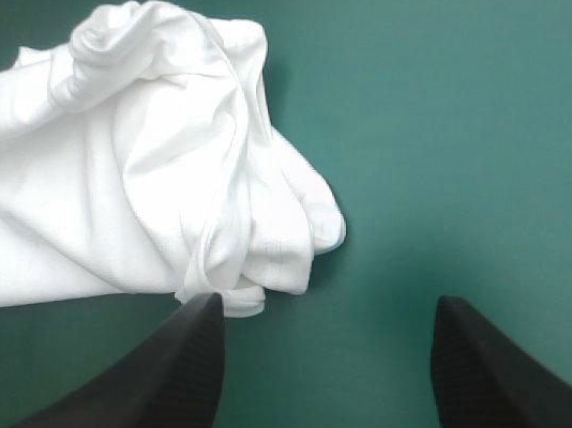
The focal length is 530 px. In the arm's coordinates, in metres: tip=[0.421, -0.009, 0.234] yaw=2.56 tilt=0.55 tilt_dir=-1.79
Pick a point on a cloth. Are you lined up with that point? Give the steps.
Cloth: pixel (138, 172)
Going straight down, the gripper lands at: (387, 300)
Error right in the picture ≈ -0.117 m
Error up in the picture ≈ 0.060 m
Picture right, in the arm's axes = (cos(yaw), sin(yaw)) = (cos(2.56), sin(2.56)) = (-0.836, 0.549)
Picture up, in the arm's axes = (-sin(yaw), cos(yaw)) = (-0.549, -0.836)
Move = error right * picture right + error up * picture up = -0.117 * (-0.836, 0.549) + 0.060 * (-0.549, -0.836) = (0.065, -0.114) m
Target = tip + move = (0.421, -0.009) + (0.065, -0.114) = (0.486, -0.123) m
Length of the move = sqrt(0.065^2 + (-0.114)^2) = 0.131 m
Lined up (within 0.02 m)? 0.131 >= 0.02, so no
